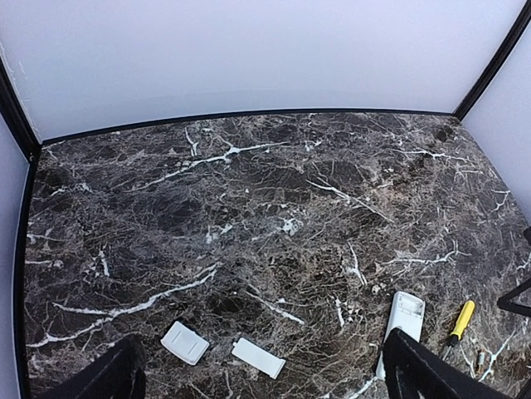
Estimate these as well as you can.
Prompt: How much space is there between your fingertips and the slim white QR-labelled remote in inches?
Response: 13.5 inches

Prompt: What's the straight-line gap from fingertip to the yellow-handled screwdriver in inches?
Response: 17.7 inches

